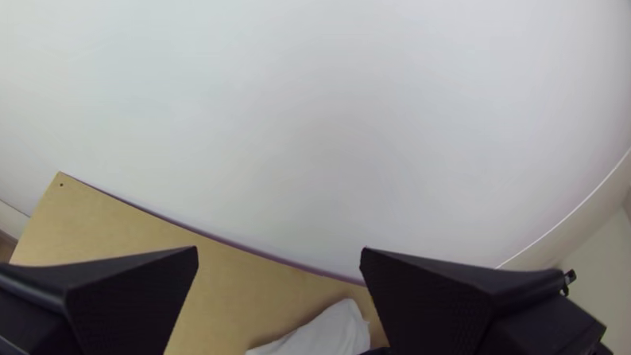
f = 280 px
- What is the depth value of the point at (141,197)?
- 45.3 cm
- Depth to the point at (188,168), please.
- 41.7 cm
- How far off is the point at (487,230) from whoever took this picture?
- 69.2 cm
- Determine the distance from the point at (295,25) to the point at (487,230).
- 75.0 cm
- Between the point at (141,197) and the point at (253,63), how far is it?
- 34.9 cm
